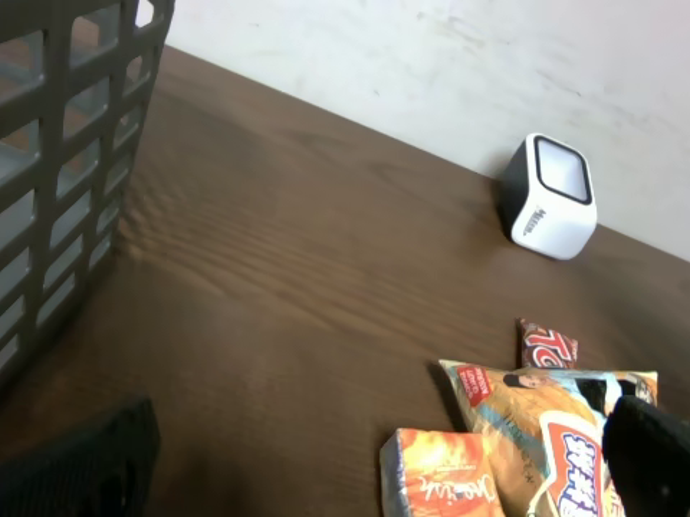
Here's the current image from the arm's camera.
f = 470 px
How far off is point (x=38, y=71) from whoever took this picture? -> Roughly 129 mm.
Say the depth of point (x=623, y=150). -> Approximately 558 mm.
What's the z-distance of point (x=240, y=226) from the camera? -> Its depth is about 353 mm.
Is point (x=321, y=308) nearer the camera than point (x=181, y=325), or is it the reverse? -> That's point (x=181, y=325).
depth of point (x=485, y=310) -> It's roughly 384 mm from the lens.
